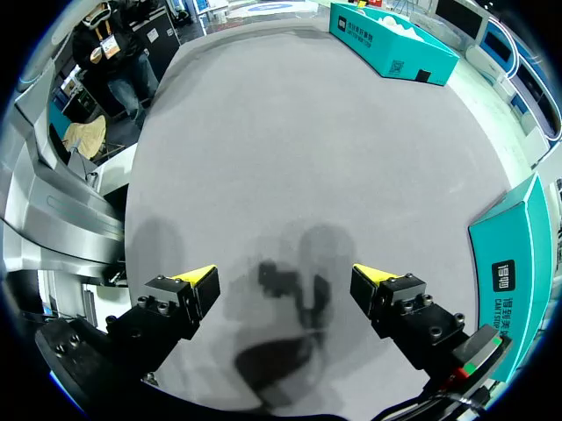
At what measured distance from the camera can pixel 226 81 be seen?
36.4 centimetres

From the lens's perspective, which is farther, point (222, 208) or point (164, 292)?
point (222, 208)

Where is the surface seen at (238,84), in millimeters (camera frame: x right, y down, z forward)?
(-106, -267, 354)

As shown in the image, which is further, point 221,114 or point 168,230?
point 221,114

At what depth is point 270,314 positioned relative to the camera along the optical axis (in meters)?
0.201

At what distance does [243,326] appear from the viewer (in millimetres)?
196

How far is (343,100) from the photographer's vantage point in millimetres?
316

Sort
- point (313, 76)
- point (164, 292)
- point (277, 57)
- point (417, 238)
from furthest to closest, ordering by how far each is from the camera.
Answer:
point (277, 57)
point (313, 76)
point (417, 238)
point (164, 292)

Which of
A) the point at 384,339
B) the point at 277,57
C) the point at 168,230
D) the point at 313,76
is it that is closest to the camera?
the point at 384,339

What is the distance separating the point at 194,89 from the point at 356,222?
466 mm

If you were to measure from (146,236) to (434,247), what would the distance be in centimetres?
46.2

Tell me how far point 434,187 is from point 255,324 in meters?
0.348

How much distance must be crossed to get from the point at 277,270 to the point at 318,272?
0.165 feet

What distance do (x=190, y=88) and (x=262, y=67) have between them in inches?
7.54

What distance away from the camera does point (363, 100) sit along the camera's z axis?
0.315m

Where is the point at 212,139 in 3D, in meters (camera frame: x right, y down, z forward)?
(-0.127, -0.109, 0.298)

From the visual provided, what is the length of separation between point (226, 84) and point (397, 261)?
483mm

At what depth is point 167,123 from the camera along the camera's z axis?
331 millimetres

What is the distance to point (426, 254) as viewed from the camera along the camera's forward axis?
8.22 inches

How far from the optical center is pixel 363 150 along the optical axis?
0.896 feet

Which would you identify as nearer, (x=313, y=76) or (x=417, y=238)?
(x=417, y=238)

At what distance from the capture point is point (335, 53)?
0.395 meters

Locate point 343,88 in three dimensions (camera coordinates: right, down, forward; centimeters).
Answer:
(12.6, -24.4, 33.1)
